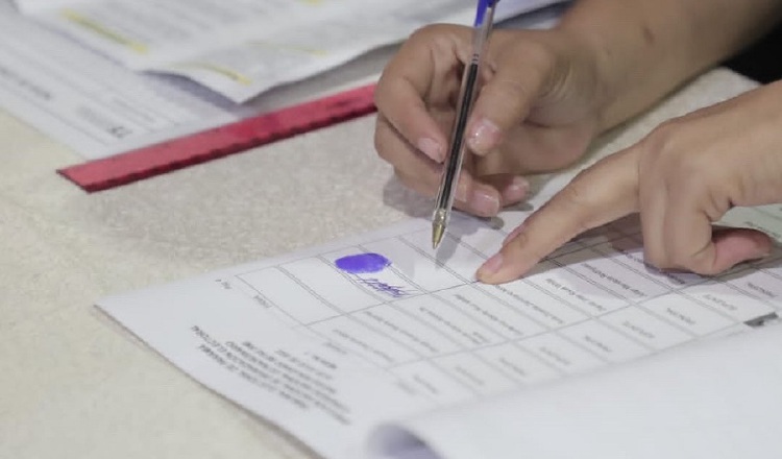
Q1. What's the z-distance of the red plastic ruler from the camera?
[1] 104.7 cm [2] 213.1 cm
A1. [1] 104.7 cm

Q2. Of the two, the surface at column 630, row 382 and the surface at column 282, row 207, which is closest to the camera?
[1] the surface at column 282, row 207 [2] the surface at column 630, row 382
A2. [2] the surface at column 630, row 382

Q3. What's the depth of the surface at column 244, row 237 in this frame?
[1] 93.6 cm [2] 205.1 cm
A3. [1] 93.6 cm

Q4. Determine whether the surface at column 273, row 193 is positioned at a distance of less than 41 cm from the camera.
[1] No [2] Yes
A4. [1] No

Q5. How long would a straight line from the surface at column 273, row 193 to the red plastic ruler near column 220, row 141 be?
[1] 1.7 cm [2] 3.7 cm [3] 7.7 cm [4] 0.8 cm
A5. [3] 7.7 cm

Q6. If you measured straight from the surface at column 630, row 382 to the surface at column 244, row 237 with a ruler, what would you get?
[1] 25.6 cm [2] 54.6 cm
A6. [1] 25.6 cm

